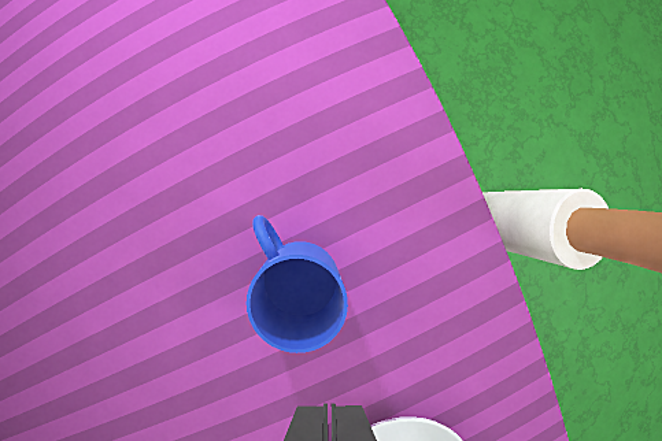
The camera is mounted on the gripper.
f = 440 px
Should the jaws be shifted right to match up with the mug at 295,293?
no

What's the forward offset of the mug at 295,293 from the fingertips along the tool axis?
approximately 32.6 cm

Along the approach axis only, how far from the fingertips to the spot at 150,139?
approximately 32.9 cm

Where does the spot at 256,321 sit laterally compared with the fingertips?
left by 5.6 cm

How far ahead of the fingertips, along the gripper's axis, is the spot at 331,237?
approximately 33.3 cm

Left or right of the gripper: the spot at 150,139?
left

